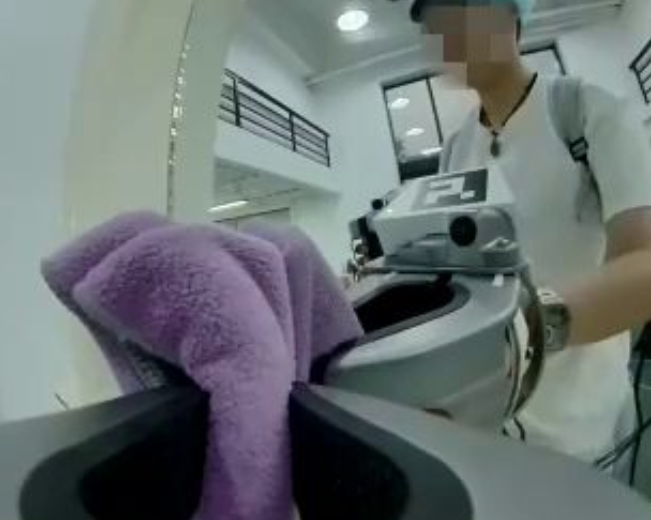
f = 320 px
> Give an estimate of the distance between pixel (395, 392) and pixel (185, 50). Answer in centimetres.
About 18.2 centimetres.
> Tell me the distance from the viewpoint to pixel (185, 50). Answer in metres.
About 0.130 metres.
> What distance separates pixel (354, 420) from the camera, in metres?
About 0.081 metres.
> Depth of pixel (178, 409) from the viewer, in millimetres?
About 76 millimetres.
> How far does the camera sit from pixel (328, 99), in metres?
About 5.909 metres.
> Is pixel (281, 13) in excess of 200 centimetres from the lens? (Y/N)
Y.
